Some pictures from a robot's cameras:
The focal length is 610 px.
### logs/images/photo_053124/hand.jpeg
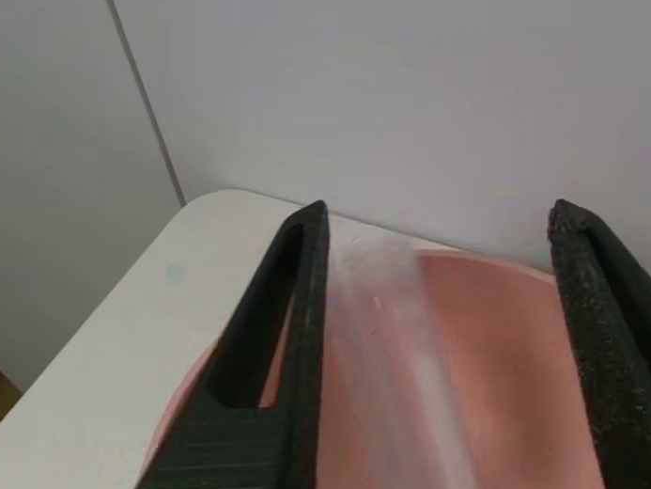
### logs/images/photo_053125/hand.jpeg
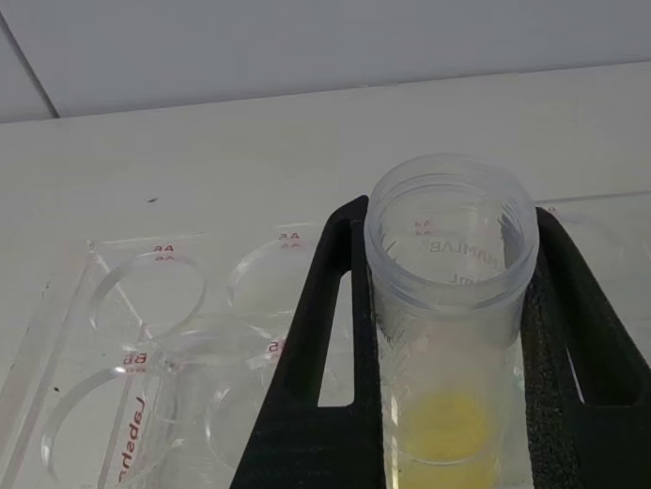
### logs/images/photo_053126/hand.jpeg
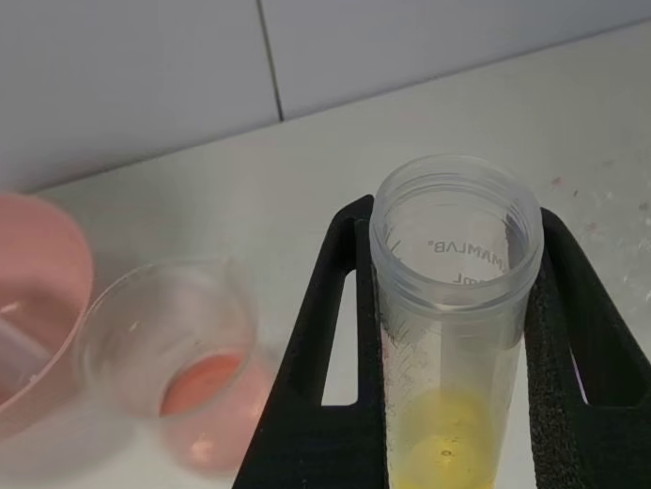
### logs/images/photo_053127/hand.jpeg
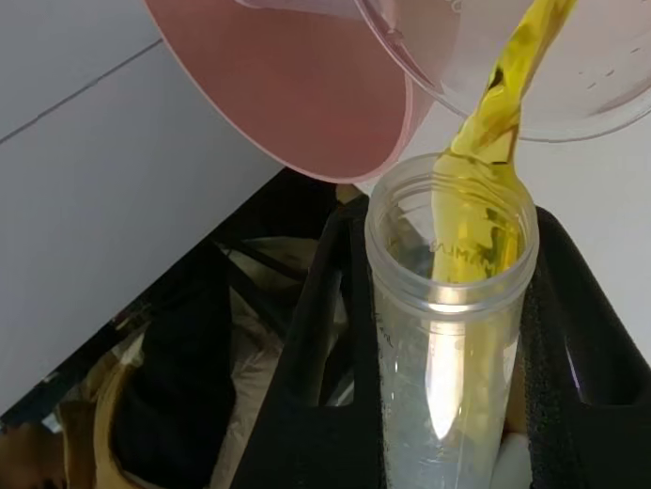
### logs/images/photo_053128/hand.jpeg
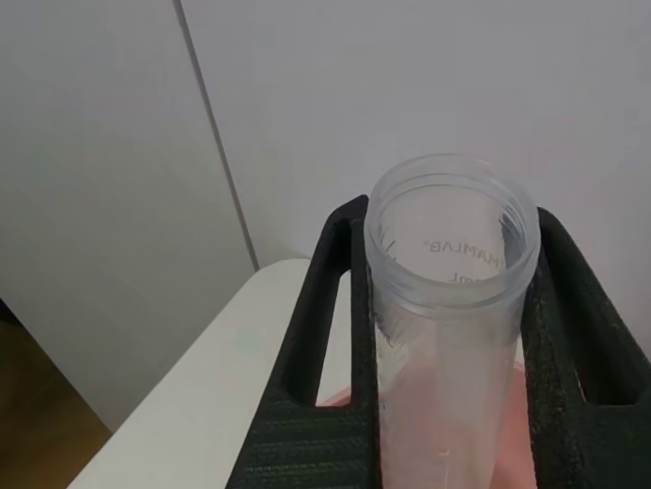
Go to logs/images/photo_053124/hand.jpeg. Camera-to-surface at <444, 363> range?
about 21.8cm
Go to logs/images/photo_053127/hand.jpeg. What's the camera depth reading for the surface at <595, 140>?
about 25.0cm
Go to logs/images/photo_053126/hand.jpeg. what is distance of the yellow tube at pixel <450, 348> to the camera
about 11.1cm
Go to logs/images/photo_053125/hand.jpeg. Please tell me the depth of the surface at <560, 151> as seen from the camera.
about 29.1cm
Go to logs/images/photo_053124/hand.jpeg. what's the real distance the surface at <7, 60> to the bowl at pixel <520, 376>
about 29.7cm
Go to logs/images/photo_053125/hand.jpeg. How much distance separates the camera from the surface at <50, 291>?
about 28.0cm
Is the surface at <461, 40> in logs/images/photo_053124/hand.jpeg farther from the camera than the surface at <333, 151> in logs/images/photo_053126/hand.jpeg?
no
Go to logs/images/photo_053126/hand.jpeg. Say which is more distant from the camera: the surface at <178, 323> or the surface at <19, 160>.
the surface at <19, 160>
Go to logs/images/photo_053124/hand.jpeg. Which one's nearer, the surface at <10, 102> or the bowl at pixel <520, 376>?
the bowl at pixel <520, 376>
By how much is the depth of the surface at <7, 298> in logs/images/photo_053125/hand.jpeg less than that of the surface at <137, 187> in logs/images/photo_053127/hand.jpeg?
29.1cm
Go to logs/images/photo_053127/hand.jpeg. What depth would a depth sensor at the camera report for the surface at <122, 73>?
about 43.7cm
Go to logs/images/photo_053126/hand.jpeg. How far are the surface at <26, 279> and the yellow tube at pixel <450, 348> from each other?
about 36.6cm
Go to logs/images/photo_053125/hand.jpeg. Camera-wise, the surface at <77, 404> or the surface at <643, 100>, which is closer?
the surface at <77, 404>
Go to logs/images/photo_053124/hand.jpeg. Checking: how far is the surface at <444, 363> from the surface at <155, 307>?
about 14.9cm
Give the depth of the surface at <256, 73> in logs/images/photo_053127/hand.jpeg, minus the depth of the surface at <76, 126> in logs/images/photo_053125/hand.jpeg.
-7.0cm
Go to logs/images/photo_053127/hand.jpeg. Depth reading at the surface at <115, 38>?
about 40.7cm
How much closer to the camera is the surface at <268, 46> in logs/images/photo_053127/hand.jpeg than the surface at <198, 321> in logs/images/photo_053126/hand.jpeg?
7.1cm
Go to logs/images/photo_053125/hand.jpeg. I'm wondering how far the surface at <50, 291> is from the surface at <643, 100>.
about 30.9cm
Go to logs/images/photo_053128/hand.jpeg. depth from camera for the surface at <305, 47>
about 23.7cm
